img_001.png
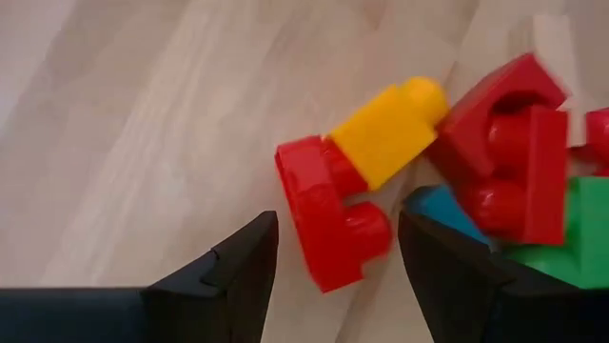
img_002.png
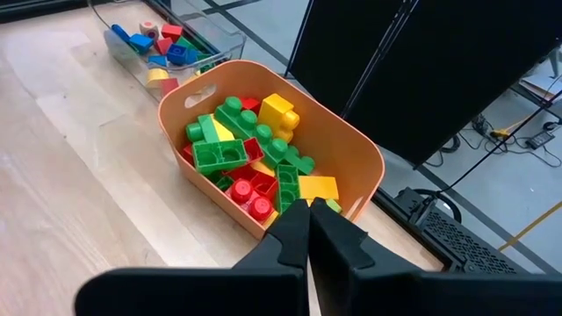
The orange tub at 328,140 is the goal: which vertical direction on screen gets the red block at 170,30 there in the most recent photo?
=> Down
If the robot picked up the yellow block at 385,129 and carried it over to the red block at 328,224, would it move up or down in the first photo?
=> Down
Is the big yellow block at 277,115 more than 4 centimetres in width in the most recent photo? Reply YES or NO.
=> YES
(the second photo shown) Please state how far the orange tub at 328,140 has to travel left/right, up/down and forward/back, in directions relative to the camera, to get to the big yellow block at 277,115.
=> Left by 7.7 centimetres, up by 3.7 centimetres, back by 0.6 centimetres
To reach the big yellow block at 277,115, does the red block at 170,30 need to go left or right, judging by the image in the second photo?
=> Right
